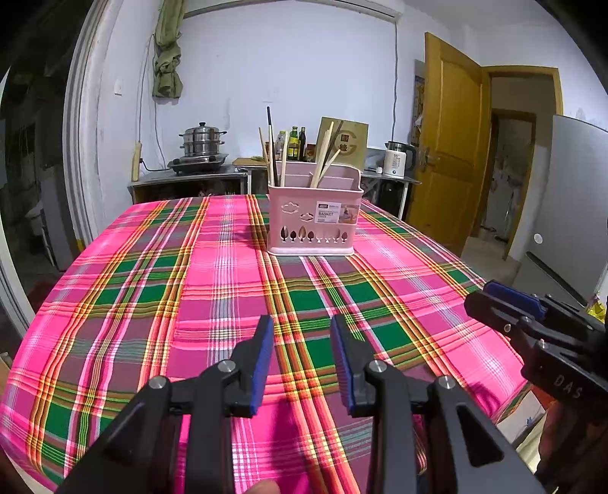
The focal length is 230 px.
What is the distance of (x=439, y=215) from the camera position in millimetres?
1626

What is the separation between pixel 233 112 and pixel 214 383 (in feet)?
5.843

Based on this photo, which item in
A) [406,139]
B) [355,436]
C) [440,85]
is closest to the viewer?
[355,436]

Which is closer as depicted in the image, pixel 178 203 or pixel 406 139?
pixel 178 203

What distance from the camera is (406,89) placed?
4.650 feet

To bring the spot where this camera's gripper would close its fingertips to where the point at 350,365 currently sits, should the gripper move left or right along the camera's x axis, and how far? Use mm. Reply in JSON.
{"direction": "right", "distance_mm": 19}

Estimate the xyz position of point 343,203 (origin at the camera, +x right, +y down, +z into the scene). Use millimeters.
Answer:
(65, -88, 346)

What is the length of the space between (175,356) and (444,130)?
1.919m

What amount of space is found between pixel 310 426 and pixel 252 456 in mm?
50

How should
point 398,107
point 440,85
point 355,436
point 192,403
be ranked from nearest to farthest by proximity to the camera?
1. point 192,403
2. point 355,436
3. point 440,85
4. point 398,107

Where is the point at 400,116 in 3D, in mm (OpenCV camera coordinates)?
(829, -1205, 1541)

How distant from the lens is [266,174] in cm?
151.3

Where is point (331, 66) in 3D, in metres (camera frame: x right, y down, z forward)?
(0.231, -1.464, 1.293)

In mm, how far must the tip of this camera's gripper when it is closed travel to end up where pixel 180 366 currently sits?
134

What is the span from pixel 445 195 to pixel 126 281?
6.504 feet

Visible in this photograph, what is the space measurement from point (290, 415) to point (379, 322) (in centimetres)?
14.9

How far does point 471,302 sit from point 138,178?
157.2 centimetres

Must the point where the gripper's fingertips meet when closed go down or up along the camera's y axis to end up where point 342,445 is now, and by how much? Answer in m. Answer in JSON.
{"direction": "down", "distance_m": 0.100}

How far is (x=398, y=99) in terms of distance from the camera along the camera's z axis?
1463 mm

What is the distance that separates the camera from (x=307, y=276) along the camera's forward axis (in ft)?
1.067

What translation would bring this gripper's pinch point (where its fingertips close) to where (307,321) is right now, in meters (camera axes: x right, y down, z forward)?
(0.008, 0.031, 0.119)

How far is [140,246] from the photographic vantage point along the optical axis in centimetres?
36.5

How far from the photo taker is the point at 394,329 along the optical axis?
0.243m

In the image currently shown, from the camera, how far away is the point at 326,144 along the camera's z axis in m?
0.332

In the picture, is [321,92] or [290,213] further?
[321,92]

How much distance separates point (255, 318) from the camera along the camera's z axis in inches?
9.70

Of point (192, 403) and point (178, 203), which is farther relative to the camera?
point (178, 203)
